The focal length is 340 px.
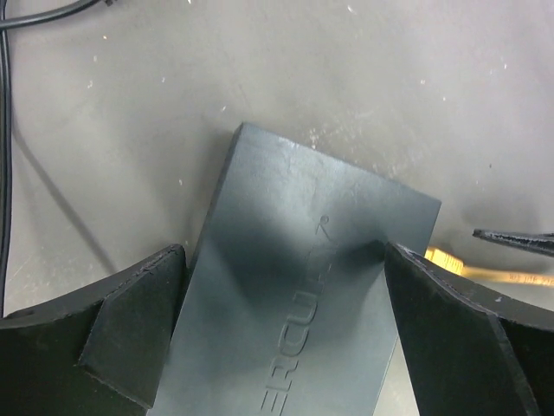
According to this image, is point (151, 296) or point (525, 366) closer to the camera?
point (525, 366)

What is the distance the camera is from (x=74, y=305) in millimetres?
82

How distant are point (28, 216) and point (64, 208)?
14mm

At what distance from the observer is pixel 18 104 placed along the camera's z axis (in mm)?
136

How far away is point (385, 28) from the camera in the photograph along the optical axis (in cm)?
17.2

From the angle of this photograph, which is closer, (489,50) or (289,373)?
(289,373)

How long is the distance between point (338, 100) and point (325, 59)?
0.068 feet

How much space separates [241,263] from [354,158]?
0.081 meters

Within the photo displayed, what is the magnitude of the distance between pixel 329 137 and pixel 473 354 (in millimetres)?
116

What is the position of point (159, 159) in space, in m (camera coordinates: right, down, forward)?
(-0.054, -0.022, 0.150)

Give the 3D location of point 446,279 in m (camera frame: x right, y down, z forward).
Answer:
(0.049, 0.021, 0.099)

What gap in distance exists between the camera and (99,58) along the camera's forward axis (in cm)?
14.2

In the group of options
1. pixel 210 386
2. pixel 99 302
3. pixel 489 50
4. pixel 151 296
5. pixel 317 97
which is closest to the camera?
pixel 99 302

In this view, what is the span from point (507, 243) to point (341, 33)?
13.6cm

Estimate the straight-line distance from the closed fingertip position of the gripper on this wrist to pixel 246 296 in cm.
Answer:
2.6

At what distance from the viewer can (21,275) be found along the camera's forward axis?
140 millimetres

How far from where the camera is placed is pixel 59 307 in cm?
8.1

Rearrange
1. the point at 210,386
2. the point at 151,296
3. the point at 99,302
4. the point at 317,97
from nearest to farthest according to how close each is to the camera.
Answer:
the point at 99,302
the point at 151,296
the point at 210,386
the point at 317,97

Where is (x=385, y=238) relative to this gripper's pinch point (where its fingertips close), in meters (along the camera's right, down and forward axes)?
(0.045, -0.006, 0.001)

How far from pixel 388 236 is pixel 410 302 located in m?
0.039

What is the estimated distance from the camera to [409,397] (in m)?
0.192

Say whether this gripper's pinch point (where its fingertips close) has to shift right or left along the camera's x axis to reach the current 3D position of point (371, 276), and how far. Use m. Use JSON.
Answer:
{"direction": "right", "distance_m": 0.039}

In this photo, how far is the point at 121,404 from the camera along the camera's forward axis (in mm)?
93

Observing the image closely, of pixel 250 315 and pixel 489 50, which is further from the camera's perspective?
pixel 489 50

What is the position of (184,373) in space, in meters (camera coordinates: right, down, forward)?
(-0.038, 0.064, 0.131)

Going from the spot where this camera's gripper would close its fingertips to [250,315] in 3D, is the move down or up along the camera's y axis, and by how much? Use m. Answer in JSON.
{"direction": "down", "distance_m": 0.023}

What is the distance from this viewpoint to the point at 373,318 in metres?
0.151
